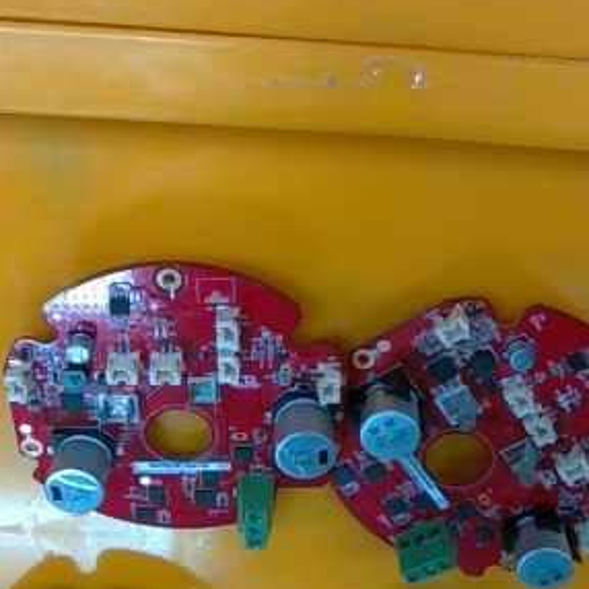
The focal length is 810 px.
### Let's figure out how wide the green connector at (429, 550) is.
about 1.7 cm

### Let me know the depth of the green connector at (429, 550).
about 23.7 cm

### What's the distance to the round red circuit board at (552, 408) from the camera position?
about 22.2 cm

